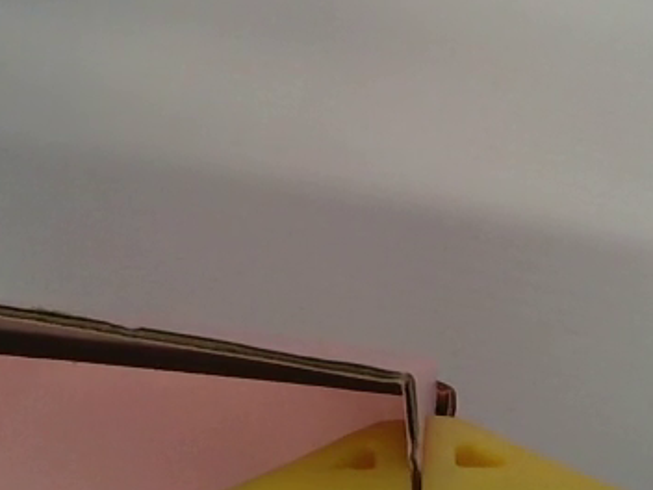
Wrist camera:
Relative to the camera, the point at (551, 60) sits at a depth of 246 millimetres.
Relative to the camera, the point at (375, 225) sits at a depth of 231 millimetres.
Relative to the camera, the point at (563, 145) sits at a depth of 232 millimetres.
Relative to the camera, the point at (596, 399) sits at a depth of 198 millimetres.
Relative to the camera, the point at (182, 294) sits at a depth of 233 millimetres.
